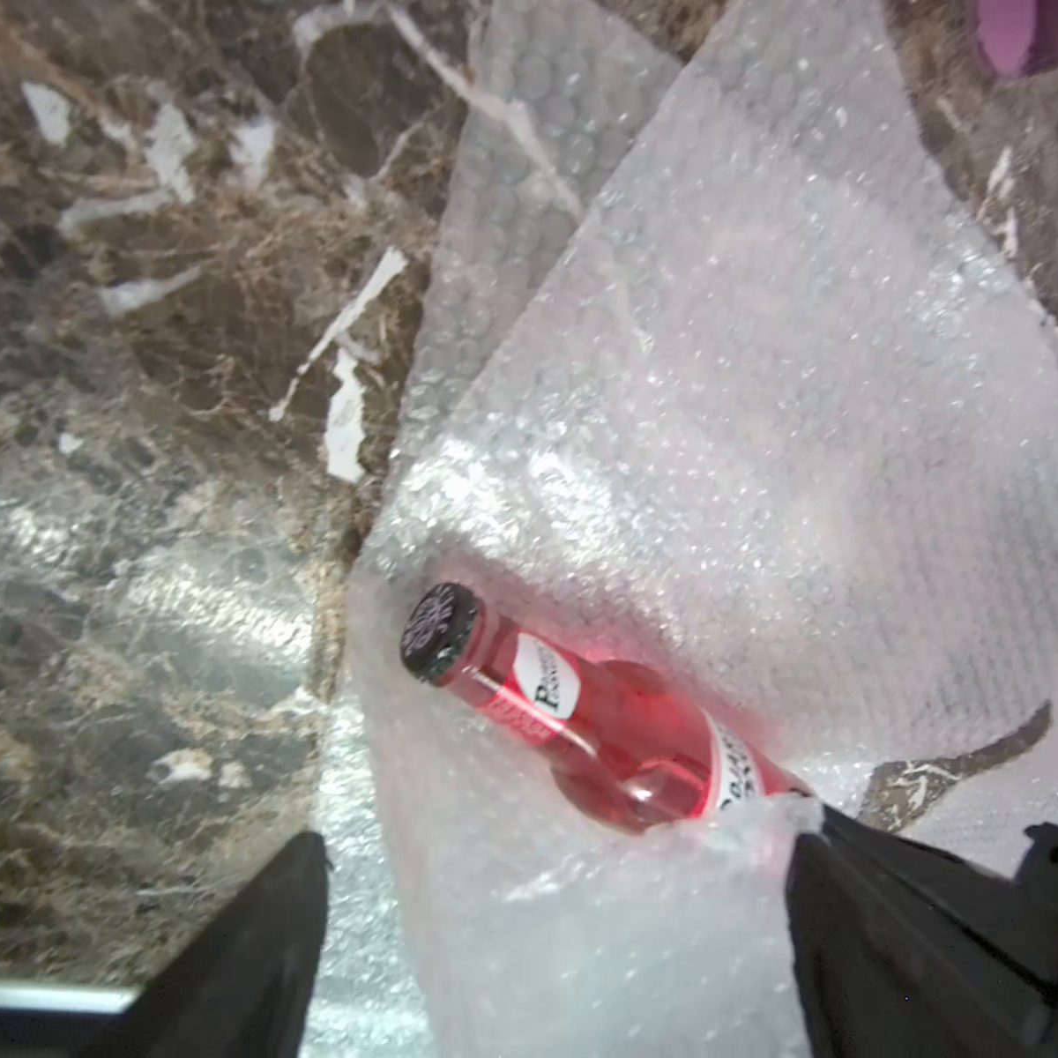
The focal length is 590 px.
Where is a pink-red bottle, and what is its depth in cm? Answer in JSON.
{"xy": [647, 765], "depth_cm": 19.5}
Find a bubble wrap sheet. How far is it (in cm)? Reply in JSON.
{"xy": [764, 468], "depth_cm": 24.2}
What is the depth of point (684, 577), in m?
0.242
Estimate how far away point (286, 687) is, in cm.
18.7
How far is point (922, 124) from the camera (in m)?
0.223
